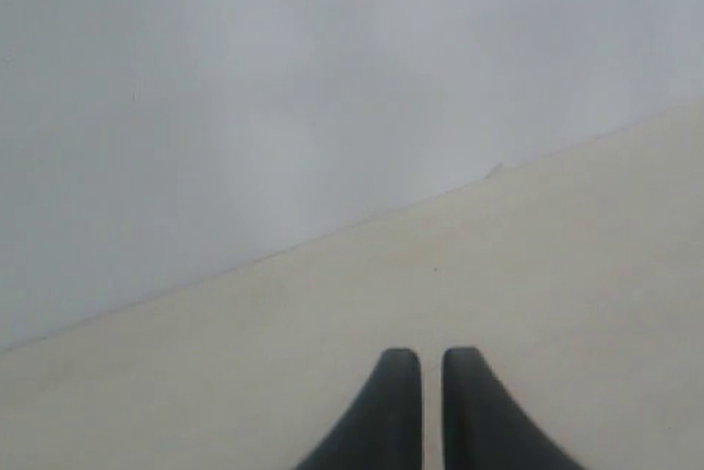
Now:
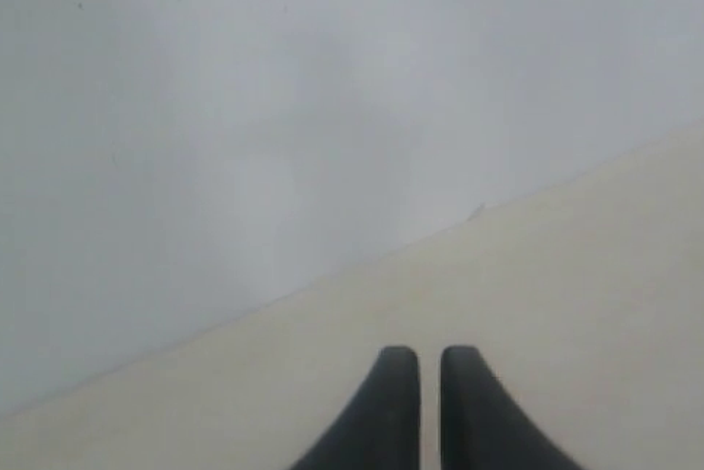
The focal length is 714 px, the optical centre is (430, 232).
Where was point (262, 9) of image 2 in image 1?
out of view
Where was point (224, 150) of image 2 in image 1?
[247, 88]
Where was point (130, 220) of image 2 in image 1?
[150, 154]
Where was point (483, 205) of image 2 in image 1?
[505, 161]
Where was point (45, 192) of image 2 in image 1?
[67, 120]
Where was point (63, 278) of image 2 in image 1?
[81, 208]
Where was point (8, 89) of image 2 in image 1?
[32, 11]
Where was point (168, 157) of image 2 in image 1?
[190, 92]
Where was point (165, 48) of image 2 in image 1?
out of view
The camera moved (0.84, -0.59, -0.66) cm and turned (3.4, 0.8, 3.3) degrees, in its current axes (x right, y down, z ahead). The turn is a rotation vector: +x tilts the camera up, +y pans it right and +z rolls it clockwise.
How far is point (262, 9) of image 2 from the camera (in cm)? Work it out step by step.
Match in image 1: out of view, so can't triangulate
Estimated depth ≈ 57.0 cm
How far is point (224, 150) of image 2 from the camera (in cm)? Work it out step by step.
Match in image 1: (247, 88)
Lens distortion: small
Corrected for the turn = (247, 88) rotated by (-3.4, -0.8, -3.3) degrees = (231, 142)
Shift in y = 142 - 150 = -8 px, too small to triangulate
Estimated depth ≈ 59.2 cm
